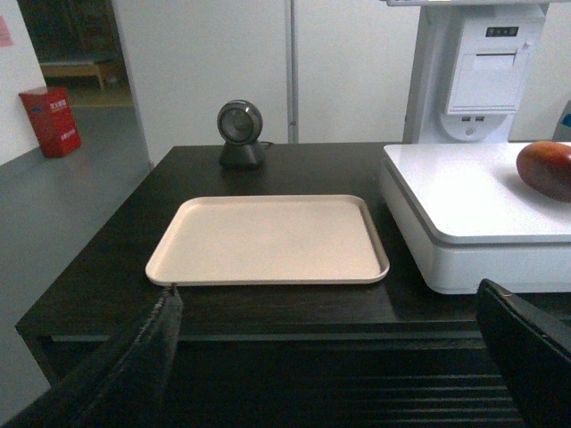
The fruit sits 424 millimetres from the gripper's fingertips.
